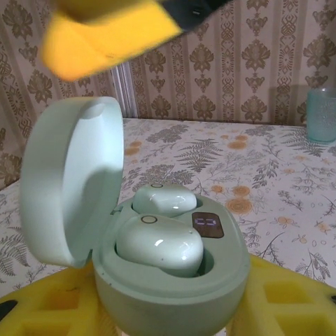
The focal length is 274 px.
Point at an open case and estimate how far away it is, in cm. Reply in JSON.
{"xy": [173, 277], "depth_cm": 5.5}
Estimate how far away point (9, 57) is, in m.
0.541
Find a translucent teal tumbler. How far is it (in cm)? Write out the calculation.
Pixel: (328, 113)
Endpoints: (324, 143), (331, 87)
Size in the image = sqrt((331 - 324)^2 + (143 - 87)^2) = 56 px
Physical size: about 11.7 cm
Distance from the camera = focal length * physical size / size in the image = 274 * 11.7 / 56 = 57.2 cm
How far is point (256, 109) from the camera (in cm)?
72.9
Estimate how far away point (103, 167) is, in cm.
9.2
